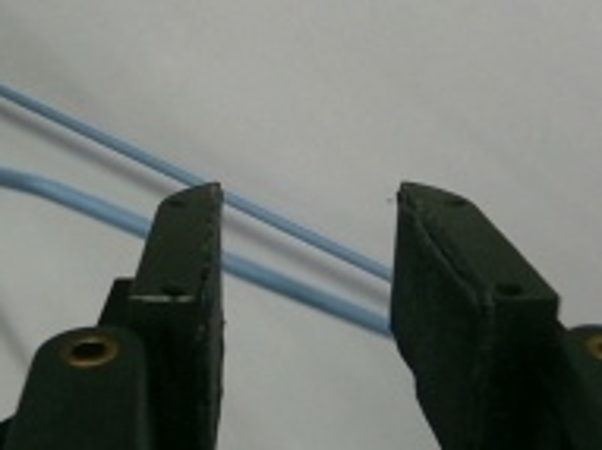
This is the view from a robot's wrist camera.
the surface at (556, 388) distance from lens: 7.3 cm
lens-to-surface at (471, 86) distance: 26.6 cm
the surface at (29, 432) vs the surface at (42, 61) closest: the surface at (29, 432)
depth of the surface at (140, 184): 24.4 cm
